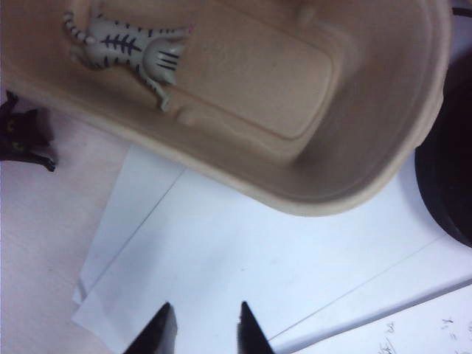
Question: If this photo were cropped to just its right half, would most of the box at x=353, y=199 survive the crop?
a: no
b: yes
Answer: b

Question: Is it true that the black doll at x=18, y=132 is anywhere but the left half of the image?
a: yes
b: no
Answer: b

Question: If you slide a sheet of paper down over the printed photo from its top edge, which of the striped doll at x=129, y=44 or the black doll at x=18, y=132 gets hidden first?
a: the striped doll
b: the black doll
Answer: a

Question: If the picture were mirrored horizontally, on which side of the black doll at x=18, y=132 would the striped doll at x=129, y=44 show up, left or right?
a: right
b: left
Answer: b

